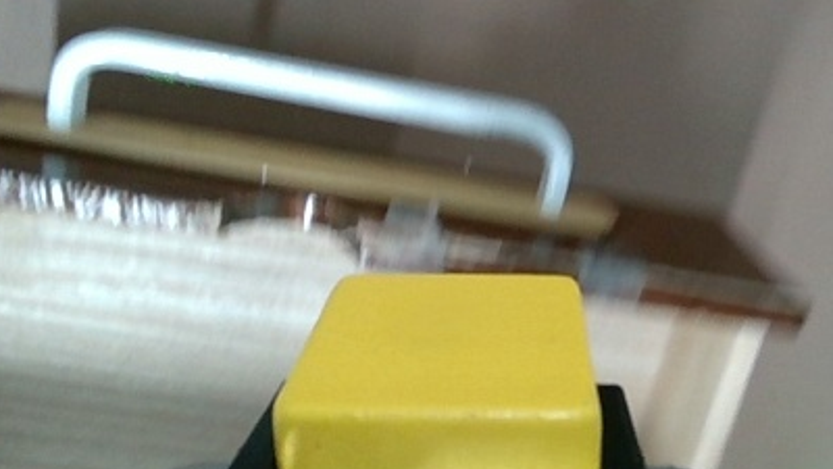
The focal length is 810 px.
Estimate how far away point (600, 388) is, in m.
0.149
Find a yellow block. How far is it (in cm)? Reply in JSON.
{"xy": [436, 413], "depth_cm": 12.3}
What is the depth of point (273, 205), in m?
0.241
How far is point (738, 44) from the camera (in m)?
0.421
